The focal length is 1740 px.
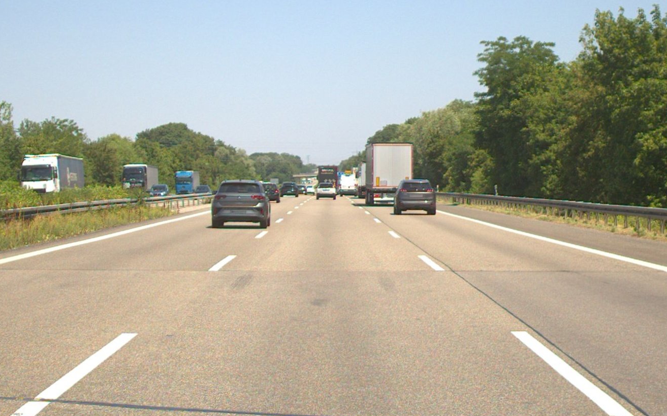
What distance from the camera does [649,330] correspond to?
55.6 feet

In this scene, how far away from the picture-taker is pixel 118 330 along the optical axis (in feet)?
55.1

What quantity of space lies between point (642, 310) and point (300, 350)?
5805 millimetres

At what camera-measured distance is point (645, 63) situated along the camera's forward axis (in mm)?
75288

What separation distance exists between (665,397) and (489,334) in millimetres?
4534

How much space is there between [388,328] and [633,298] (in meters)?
5.44

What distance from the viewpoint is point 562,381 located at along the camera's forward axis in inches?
500

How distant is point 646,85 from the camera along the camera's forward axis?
73484 mm

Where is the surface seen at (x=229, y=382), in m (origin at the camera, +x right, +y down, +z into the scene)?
(-0.75, 1.25, 12.59)

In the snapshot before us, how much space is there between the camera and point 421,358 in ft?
46.7

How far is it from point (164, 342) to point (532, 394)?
462 centimetres

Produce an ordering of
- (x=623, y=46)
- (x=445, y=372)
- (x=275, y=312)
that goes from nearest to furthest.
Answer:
(x=445, y=372) → (x=275, y=312) → (x=623, y=46)

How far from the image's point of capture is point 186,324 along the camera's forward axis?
17.5 metres

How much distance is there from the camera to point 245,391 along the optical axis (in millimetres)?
12104

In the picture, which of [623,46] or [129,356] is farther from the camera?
[623,46]

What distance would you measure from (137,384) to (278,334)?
4052mm

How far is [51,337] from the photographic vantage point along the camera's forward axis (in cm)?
1602

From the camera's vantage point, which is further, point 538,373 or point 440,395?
point 538,373

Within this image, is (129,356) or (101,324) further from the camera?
(101,324)

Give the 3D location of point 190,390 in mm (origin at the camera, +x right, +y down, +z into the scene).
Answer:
(-988, 1259, 12055)

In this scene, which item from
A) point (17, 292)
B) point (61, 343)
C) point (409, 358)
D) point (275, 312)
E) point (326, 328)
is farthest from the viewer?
point (17, 292)

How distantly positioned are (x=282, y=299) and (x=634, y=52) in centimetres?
5617

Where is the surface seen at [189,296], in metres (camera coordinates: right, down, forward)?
(-1.75, 1.07, 21.10)
